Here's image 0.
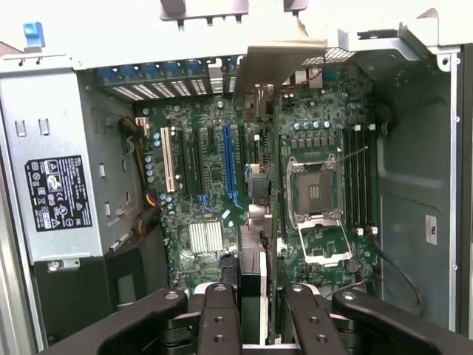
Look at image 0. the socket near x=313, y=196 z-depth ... 41.0 centimetres
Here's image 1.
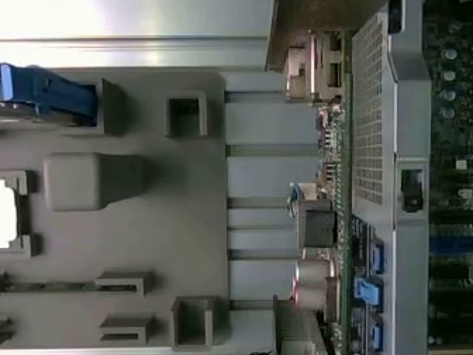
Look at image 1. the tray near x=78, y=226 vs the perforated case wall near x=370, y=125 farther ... the tray
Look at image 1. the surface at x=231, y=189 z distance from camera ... 42.6 centimetres
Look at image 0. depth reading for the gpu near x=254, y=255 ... 12.9 centimetres
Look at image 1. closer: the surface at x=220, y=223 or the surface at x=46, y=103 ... the surface at x=46, y=103
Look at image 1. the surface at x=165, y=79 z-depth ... 42.1 centimetres
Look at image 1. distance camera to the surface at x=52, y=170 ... 28.3 centimetres
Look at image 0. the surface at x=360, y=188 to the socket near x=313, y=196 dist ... 6.7 centimetres
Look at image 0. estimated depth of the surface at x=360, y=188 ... 41.0 centimetres
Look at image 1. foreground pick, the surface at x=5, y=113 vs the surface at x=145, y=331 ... the surface at x=5, y=113
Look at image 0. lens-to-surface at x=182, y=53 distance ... 24.1 centimetres
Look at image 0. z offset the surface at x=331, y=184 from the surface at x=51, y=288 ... 14.4 centimetres
